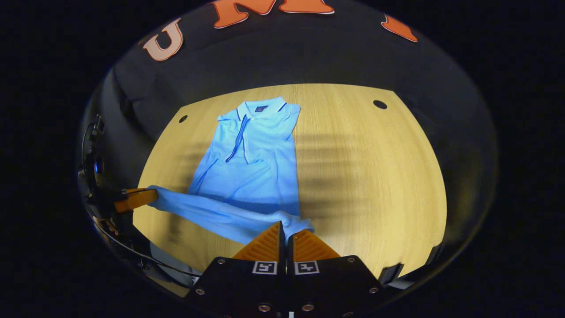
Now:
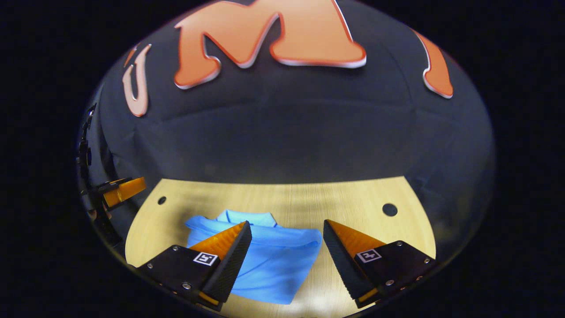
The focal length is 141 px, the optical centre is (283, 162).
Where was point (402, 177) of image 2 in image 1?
[392, 91]
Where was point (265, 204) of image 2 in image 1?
[276, 95]
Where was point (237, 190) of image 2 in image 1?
[254, 93]
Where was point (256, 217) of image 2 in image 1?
[270, 101]
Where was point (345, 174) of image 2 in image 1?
[338, 78]
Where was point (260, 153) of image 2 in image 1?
[273, 60]
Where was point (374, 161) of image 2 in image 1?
[359, 69]
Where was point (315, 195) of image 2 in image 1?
[316, 91]
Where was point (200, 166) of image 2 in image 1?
[224, 79]
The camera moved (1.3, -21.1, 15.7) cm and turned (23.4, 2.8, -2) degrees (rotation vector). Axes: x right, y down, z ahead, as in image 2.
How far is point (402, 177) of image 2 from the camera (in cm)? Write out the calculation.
In image 1: (392, 91)
Lens distortion: too large to triangulate
Depth ≈ 42.0 cm
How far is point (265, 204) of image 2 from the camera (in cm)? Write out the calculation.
In image 1: (276, 95)
Lens distortion: too large to triangulate
Depth ≈ 41.1 cm
